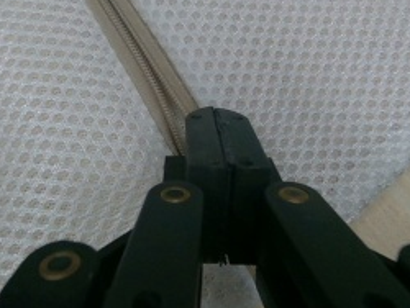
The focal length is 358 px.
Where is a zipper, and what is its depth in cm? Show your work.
Pixel: (115, 12)
Edge pixels: (109, 38), (141, 19)
Span in the image = √((141 − 109)² + (38 − 19)²) = 37 px
Real span ≈ 1.3 cm
Depth = focal length × real span ÷ span in the image = 358 × 1.3 ÷ 37 = 12.6 cm
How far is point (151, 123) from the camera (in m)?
0.106
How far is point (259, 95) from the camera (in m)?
0.115
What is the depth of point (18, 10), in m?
0.121
